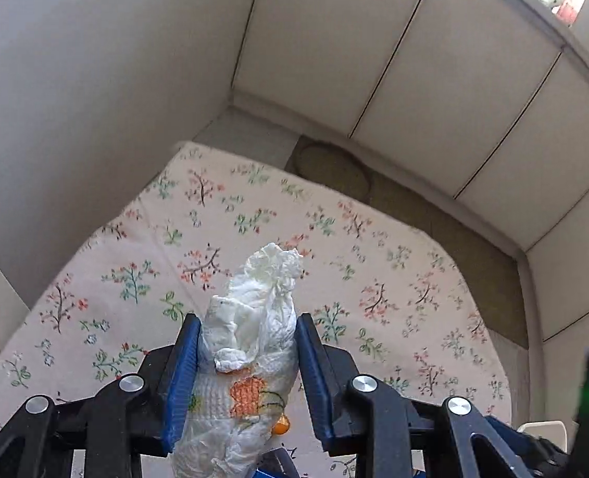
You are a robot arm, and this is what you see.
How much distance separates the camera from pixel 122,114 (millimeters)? 454 millimeters
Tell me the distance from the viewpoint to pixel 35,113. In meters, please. 0.266 meters
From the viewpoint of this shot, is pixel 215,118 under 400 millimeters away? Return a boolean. false
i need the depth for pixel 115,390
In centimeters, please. 6.4 centimeters
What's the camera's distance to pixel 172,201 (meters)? 0.363 meters
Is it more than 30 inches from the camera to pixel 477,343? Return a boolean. false
